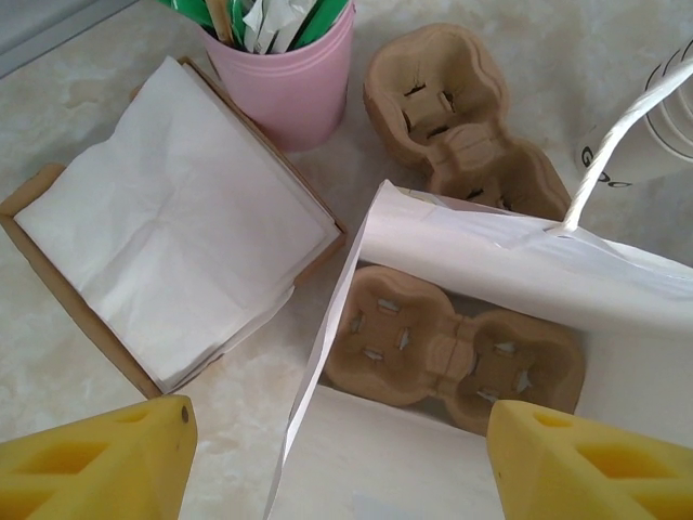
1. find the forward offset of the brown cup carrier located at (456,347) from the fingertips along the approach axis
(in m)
0.214 m
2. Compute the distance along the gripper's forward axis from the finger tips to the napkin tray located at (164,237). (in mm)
252 mm
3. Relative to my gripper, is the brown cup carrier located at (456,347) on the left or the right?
right
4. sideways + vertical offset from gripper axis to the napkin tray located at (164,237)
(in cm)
left by 14.6 cm, down by 6.2 cm
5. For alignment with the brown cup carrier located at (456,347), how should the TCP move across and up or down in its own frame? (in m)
right by 0.093 m, down by 0.142 m
